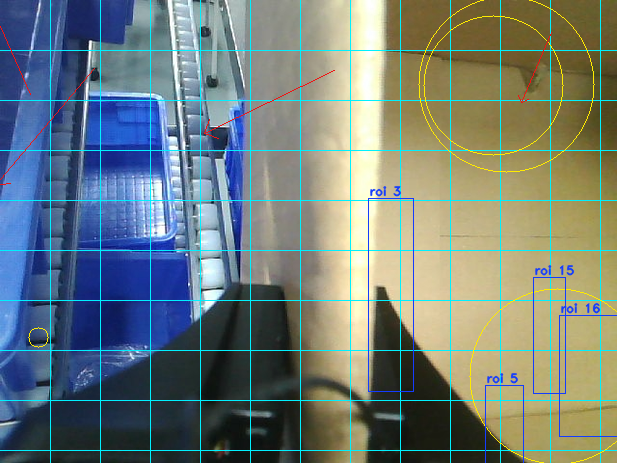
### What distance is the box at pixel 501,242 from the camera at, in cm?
34.8

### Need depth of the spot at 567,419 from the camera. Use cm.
33.7

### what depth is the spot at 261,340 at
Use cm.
9.2

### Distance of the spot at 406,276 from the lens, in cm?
32.8

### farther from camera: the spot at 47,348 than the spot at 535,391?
Yes.

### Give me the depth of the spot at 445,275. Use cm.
33.4

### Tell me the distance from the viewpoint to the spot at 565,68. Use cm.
36.2

